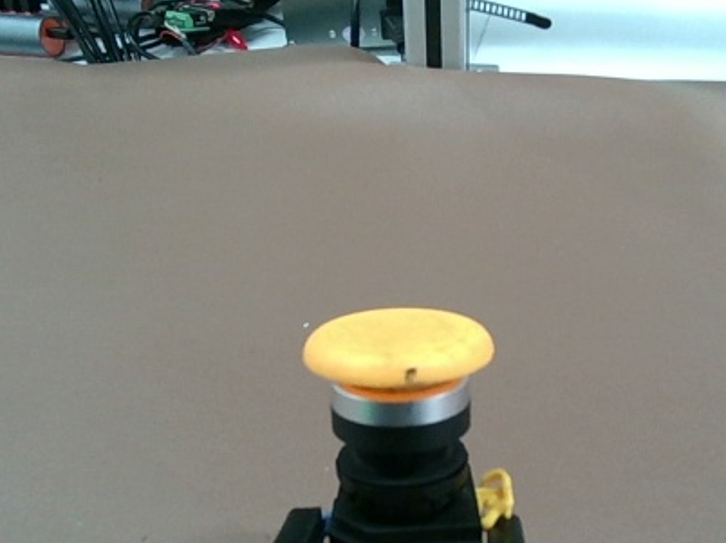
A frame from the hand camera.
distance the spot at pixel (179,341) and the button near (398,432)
about 17.5 cm
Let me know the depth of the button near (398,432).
about 12.8 cm
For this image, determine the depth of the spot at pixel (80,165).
about 42.2 cm
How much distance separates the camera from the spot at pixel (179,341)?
about 28.4 cm
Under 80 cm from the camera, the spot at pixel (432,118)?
yes
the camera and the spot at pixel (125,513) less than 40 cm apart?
yes
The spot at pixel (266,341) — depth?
about 27.9 cm
